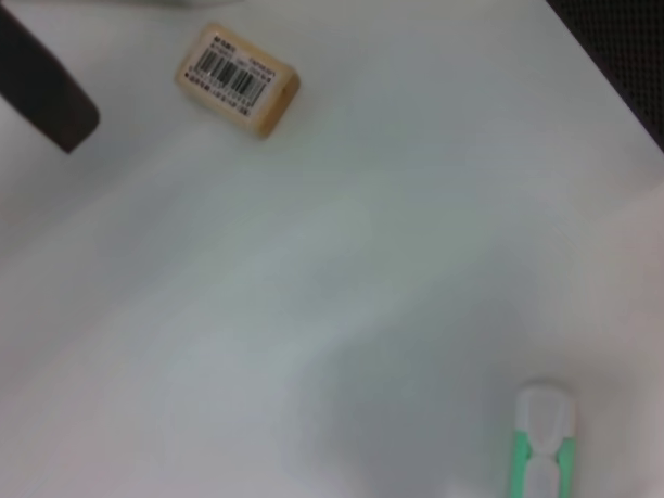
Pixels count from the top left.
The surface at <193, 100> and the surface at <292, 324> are 3.1 inches apart.
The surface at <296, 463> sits 7.7 inches from the camera.
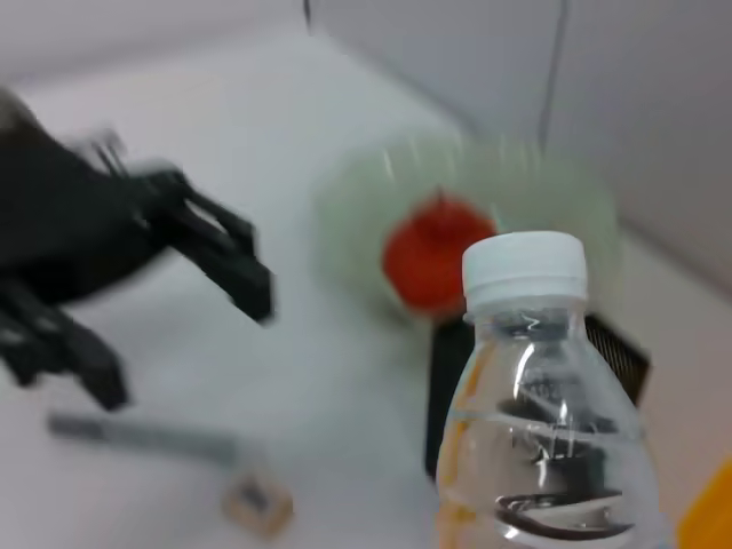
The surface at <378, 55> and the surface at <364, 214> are 12.7 inches apart.
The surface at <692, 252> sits 20.7 inches from the camera.
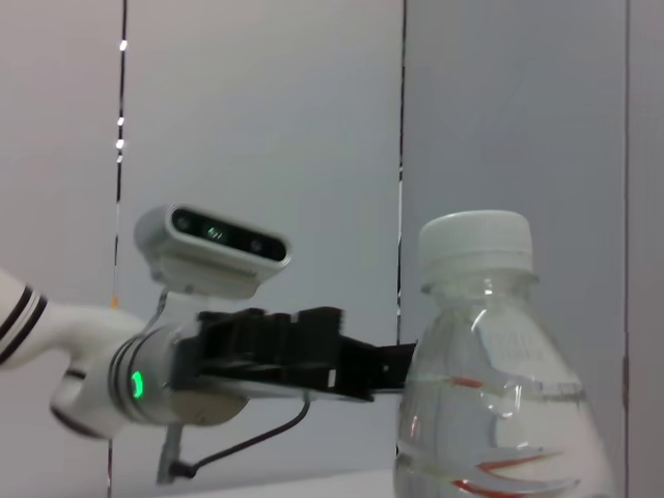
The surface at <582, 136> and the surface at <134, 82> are 22.0 inches apart.
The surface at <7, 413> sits 30.2 inches from the camera.
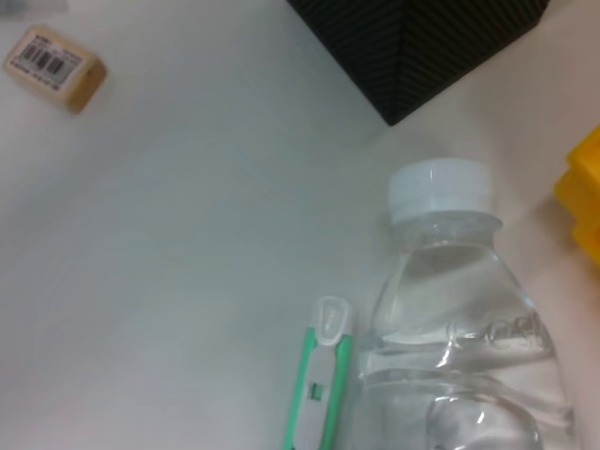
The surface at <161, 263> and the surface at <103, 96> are 2.9 inches apart.
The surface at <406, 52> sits 7.2 inches from the camera.
